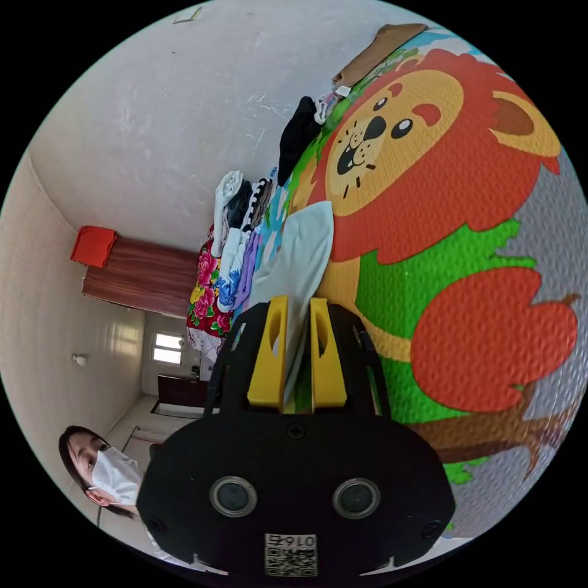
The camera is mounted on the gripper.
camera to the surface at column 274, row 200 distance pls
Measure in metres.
That's 0.770 metres.
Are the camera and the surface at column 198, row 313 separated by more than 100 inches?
no
